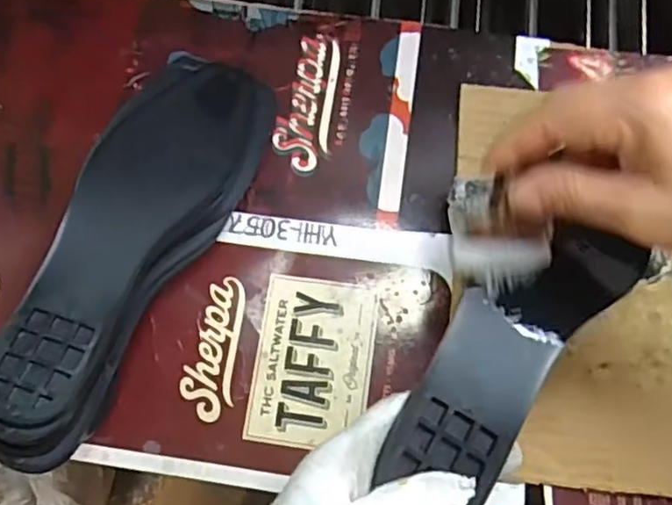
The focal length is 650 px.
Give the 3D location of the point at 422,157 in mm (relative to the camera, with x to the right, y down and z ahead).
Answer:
(59, -64, 440)

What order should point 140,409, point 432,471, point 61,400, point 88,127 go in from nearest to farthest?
point 432,471 < point 61,400 < point 140,409 < point 88,127

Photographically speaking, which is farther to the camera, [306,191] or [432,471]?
[306,191]

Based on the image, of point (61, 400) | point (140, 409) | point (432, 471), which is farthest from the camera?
point (140, 409)

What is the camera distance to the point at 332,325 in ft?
1.351

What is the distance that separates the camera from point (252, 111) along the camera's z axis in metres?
0.432

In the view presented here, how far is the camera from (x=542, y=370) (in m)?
0.306

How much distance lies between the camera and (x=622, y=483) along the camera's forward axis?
38.5 cm

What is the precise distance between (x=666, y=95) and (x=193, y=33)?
334mm

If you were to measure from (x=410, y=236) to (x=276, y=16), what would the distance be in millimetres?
195

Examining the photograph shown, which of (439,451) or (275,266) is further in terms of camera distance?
(275,266)

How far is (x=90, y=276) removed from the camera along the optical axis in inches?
13.97

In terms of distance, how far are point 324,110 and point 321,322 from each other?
151mm

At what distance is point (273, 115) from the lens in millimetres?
446

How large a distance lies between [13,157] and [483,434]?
354 millimetres

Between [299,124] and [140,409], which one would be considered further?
[299,124]

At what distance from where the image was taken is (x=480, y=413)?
11.73 inches

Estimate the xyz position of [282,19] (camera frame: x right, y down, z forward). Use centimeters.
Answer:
(-3.9, -17.1, 47.4)

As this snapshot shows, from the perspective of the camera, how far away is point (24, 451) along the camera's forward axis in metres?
0.330

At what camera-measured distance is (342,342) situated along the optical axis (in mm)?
408

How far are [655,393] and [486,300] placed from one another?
164mm

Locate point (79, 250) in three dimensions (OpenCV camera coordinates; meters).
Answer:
(-0.144, -0.001, 0.359)

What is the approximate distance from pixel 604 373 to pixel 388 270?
14.6 centimetres
